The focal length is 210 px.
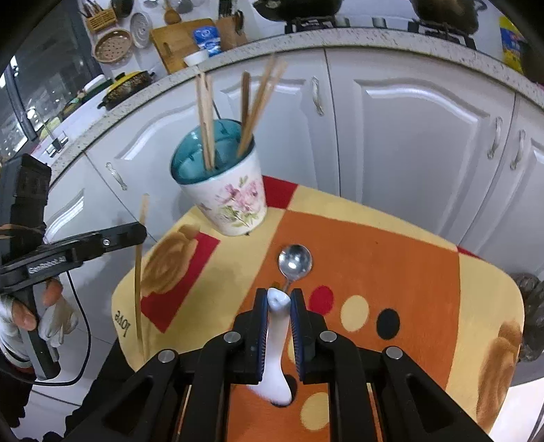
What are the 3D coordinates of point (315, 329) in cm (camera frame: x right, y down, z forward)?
(1.9, 4.6, 8.1)

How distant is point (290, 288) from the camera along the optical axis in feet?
0.785

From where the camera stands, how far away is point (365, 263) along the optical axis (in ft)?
0.771

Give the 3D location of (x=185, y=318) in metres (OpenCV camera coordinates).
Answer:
(-0.112, 0.124, 0.240)

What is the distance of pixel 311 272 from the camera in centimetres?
24.6

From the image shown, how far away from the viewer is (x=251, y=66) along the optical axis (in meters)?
0.493

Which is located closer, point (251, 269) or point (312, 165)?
point (251, 269)

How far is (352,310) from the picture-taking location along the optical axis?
7.93 inches

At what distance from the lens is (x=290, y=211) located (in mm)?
325

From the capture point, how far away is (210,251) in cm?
30.9

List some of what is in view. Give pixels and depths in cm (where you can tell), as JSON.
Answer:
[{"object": "metal spoon", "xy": [294, 263], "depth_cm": 24.0}, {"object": "speckled countertop", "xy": [376, 40]}, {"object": "white ceramic spoon", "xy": [276, 342]}]

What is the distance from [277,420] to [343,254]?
0.204m

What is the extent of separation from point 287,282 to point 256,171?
0.471ft

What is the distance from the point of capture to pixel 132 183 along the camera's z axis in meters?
0.547

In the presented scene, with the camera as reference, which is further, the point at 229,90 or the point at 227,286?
the point at 229,90

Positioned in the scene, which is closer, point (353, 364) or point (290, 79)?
point (353, 364)

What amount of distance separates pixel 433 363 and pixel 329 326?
12.6 centimetres

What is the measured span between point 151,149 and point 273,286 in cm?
58.2
